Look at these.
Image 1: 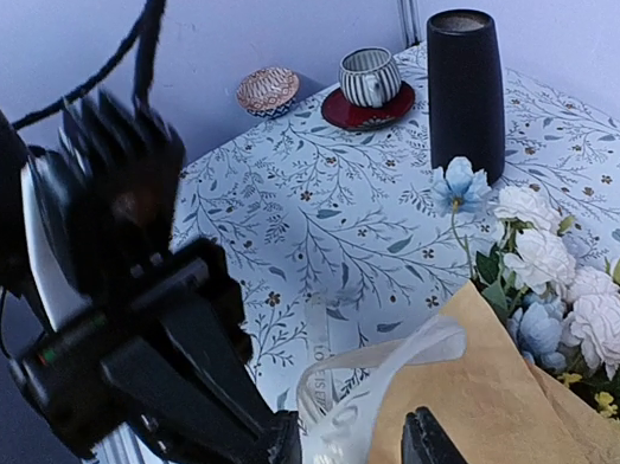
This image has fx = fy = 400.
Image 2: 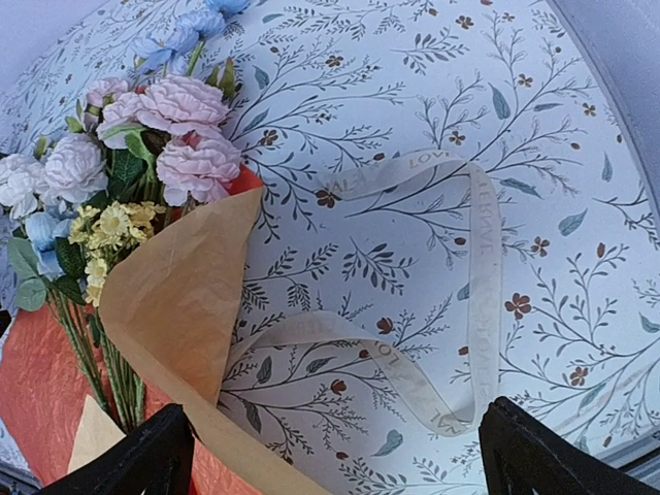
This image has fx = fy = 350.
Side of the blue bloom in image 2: left.
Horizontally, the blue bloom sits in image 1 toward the right.
